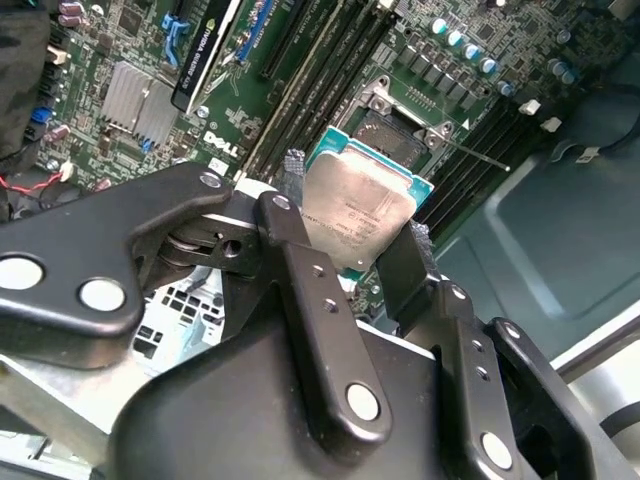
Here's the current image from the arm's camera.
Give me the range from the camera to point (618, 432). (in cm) It's about 31.9 cm away.
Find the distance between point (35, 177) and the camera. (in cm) Roughly 30.3 cm.
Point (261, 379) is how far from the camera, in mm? Close to 63 mm.
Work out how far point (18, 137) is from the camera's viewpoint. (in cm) 25.5 cm from the camera.
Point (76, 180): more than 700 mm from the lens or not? No
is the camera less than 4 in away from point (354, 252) No
